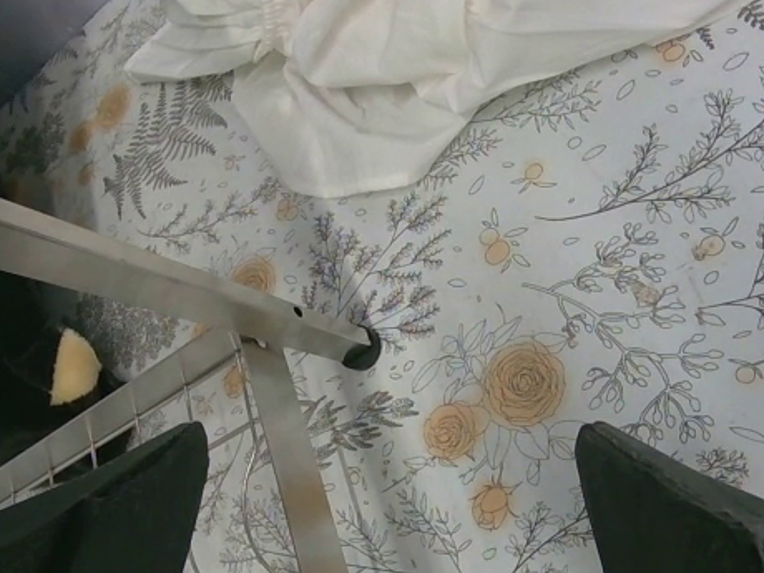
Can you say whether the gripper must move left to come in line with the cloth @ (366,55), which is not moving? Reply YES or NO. YES
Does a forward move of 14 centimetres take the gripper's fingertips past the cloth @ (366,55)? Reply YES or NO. NO
